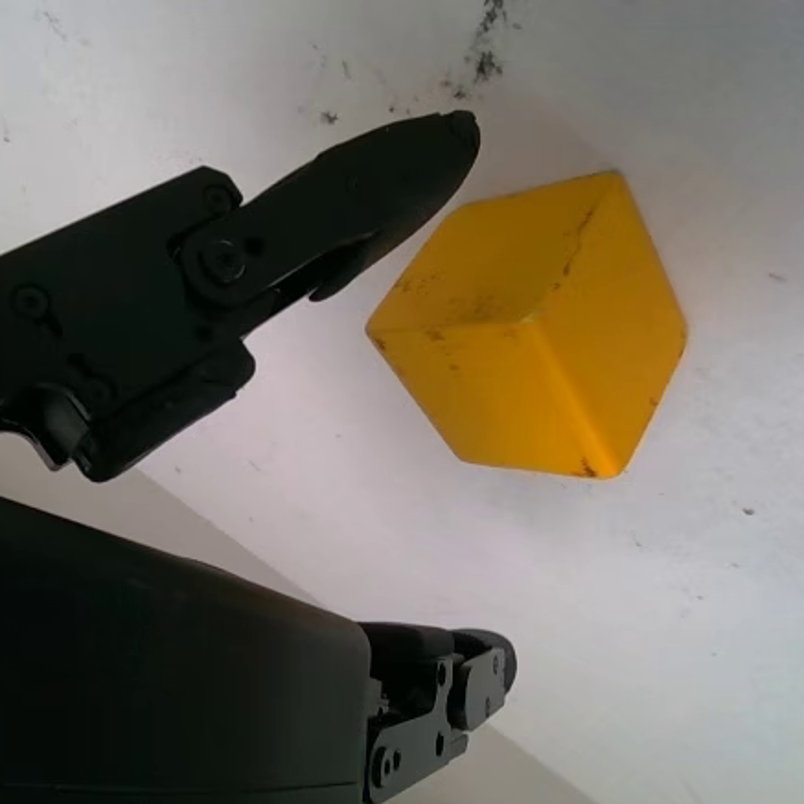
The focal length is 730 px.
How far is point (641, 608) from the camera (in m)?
0.31
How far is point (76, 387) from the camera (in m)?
0.08
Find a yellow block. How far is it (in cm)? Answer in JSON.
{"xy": [534, 332], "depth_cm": 13.4}
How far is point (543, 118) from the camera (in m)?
0.15
